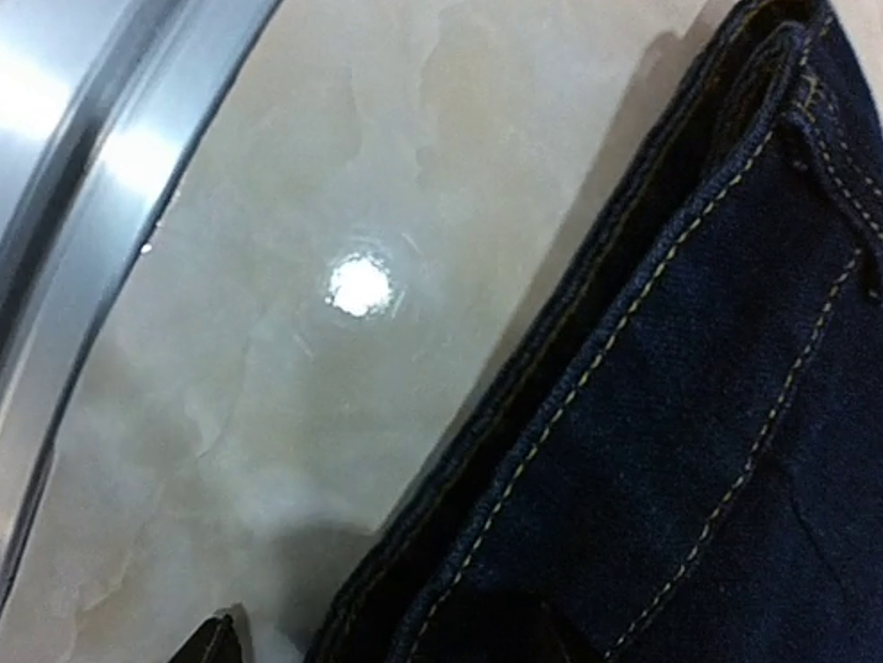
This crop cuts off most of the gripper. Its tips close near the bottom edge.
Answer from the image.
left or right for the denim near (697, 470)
right
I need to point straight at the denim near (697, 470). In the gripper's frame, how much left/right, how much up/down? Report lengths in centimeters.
5.4 right / 2.7 up
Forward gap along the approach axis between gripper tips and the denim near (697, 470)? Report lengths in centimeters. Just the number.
1.2
